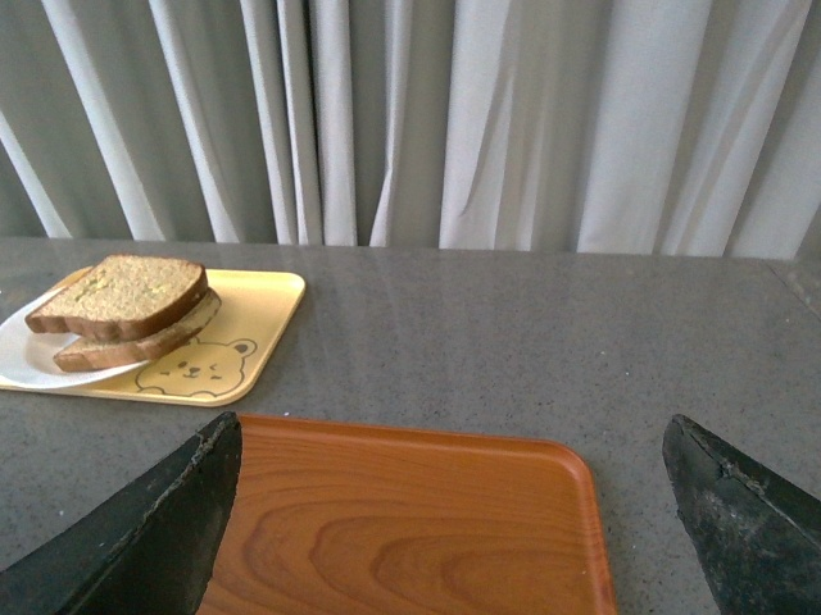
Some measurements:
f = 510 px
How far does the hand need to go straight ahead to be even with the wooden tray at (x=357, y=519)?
About 160 millimetres along the axis.
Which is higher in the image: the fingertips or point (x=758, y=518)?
The fingertips are higher in the image.
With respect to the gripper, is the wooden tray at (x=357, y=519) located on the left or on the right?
For the wooden tray at (x=357, y=519), it's left.
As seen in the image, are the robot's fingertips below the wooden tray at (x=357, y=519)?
No.
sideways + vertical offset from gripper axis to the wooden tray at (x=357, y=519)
Go 46 millimetres left and 233 millimetres down.
